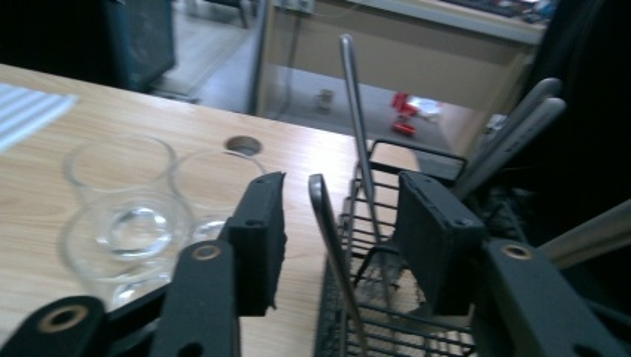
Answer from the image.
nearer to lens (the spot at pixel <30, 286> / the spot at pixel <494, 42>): spot at pixel <30, 286>
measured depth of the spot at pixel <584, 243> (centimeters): 11.7
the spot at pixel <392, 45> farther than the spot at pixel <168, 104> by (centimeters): 101.2
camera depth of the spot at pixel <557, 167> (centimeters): 114.4
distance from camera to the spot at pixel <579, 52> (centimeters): 100.9
